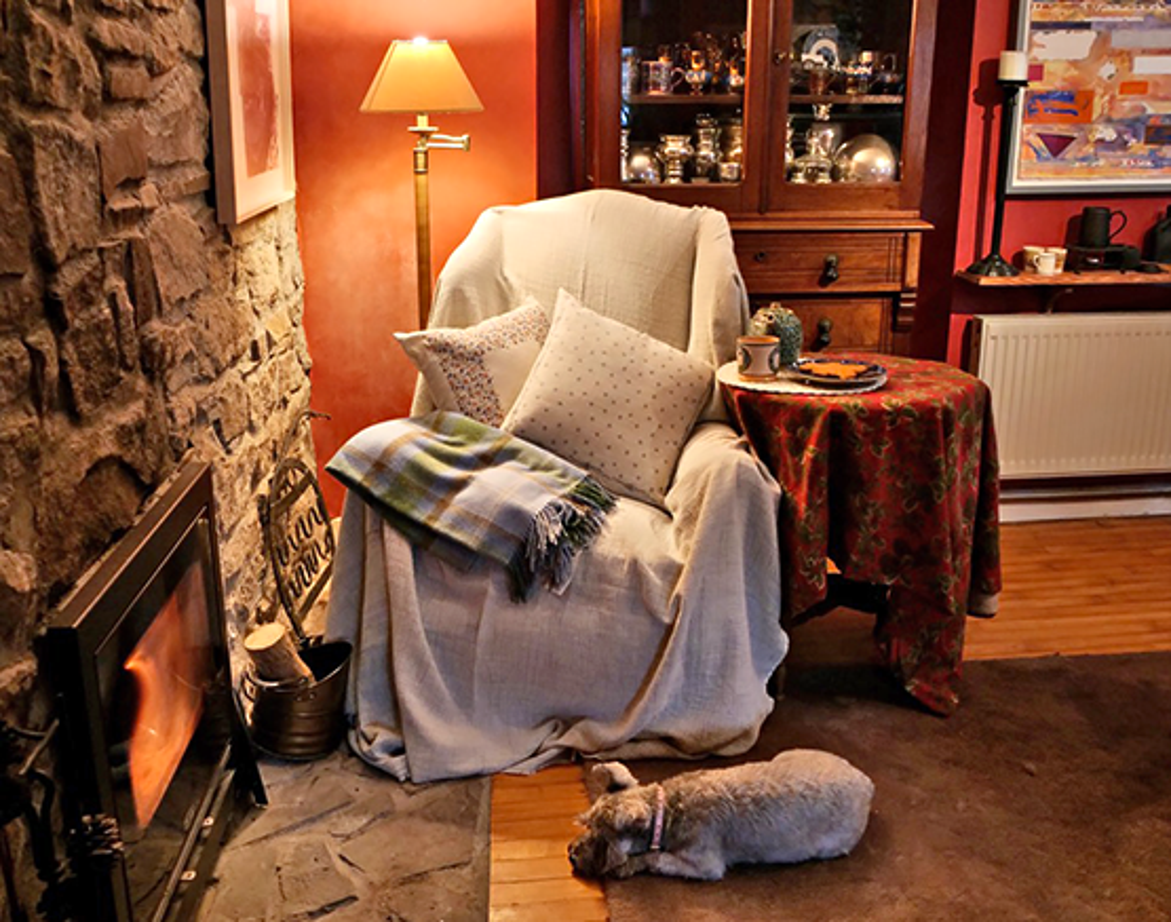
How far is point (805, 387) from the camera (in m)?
2.834
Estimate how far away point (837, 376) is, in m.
2.893
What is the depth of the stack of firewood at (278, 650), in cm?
253.7
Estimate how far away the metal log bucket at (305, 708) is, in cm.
261.9
